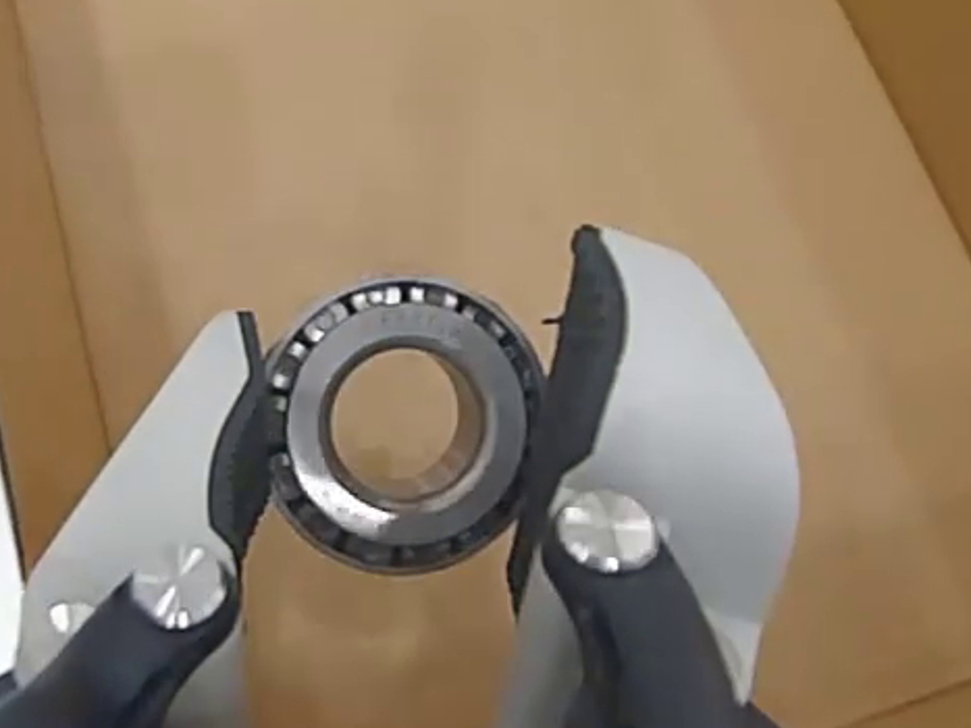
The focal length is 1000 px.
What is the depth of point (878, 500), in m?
0.206
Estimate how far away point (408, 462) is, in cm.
21.3
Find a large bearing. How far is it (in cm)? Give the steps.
Location: (460, 506)
Edges: (404, 279), (404, 570)
Size in pixels = 570 − 279 = 291 px
Real size ≈ 3.7 cm
Depth = focal length × real size / size in pixels = 1000 × 3.7 / 291 = 12.7 cm
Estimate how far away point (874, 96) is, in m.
0.232
